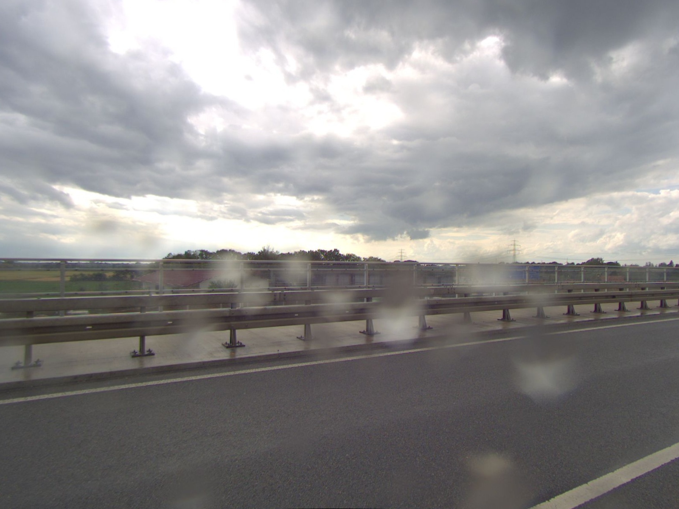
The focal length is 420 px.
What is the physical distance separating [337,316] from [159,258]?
14.3ft

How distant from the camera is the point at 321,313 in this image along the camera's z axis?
7168 millimetres

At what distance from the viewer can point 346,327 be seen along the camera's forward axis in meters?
8.06

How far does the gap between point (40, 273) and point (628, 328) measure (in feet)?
39.7

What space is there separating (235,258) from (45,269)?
3.74m

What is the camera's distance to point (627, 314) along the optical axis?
37.3 ft

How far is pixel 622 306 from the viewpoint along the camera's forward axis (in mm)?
12324

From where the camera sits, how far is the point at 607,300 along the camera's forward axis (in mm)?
14452

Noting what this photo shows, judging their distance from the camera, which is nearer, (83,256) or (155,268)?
(83,256)

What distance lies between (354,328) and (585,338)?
4.28 m

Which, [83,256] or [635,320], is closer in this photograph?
[83,256]

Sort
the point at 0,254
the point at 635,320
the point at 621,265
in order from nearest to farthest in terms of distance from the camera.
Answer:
the point at 0,254
the point at 635,320
the point at 621,265

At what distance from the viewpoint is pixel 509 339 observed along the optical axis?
7592mm

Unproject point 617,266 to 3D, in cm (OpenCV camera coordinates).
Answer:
(1254, 52, 1890)

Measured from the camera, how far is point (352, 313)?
296 inches

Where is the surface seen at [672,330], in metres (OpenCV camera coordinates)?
(7.15, 1.56, 9.00)

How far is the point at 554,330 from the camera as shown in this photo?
339 inches

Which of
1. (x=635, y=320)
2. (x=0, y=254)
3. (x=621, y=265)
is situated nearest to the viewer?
(x=0, y=254)

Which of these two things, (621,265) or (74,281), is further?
(621,265)

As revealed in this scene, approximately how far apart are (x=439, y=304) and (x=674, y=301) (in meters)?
11.1

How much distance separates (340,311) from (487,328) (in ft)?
10.8

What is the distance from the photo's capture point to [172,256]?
30.1ft

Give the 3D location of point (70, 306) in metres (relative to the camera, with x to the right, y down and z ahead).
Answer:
(-3.58, 0.66, 5.54)
